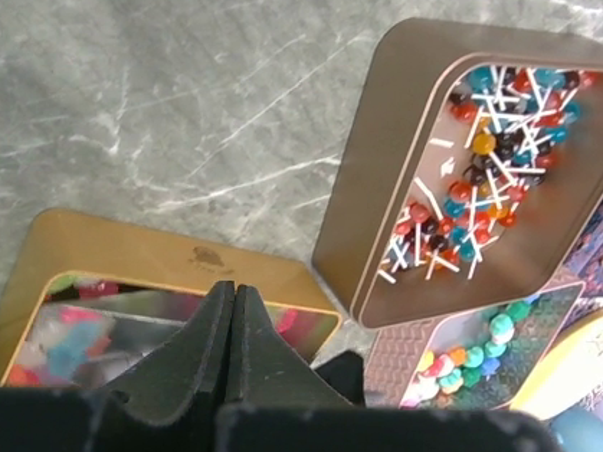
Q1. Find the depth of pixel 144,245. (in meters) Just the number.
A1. 0.296

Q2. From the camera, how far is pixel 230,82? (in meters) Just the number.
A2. 0.286

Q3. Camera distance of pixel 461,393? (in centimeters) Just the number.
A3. 59.3

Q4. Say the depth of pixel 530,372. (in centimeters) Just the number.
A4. 57.0

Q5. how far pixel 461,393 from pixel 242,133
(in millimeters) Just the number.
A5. 414

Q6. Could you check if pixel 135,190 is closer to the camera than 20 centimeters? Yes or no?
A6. No

